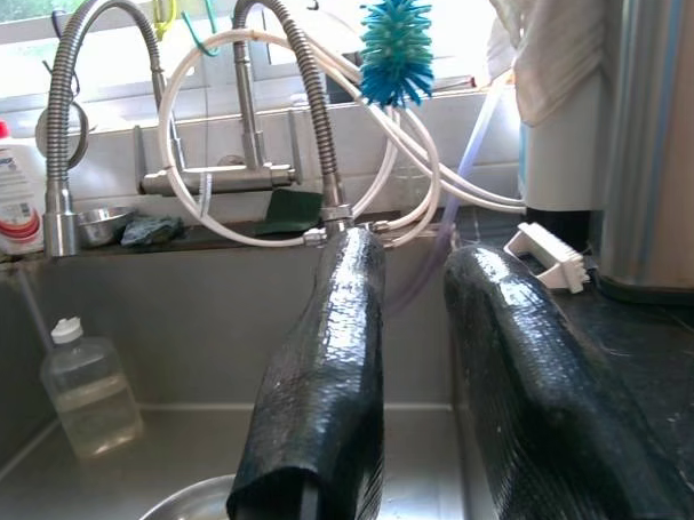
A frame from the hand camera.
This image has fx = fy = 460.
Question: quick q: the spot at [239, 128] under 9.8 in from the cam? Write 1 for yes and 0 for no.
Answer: 0

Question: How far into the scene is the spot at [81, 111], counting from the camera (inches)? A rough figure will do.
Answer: about 21 in

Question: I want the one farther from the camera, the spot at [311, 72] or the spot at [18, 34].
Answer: the spot at [18, 34]

